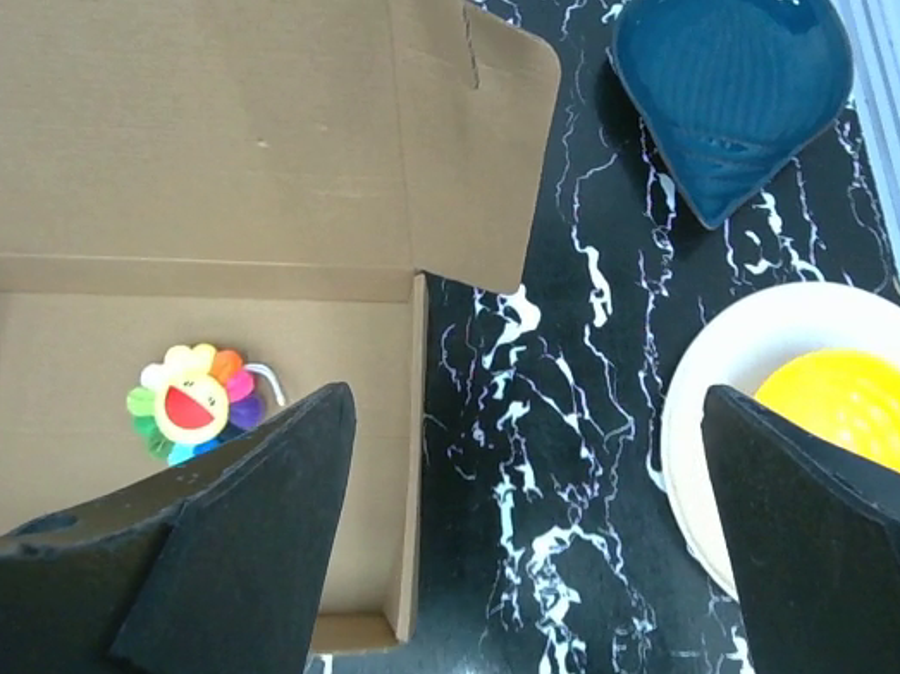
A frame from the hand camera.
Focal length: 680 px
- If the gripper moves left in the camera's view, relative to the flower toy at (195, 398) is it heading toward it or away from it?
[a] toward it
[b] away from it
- a
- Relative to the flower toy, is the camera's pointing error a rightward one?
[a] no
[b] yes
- b
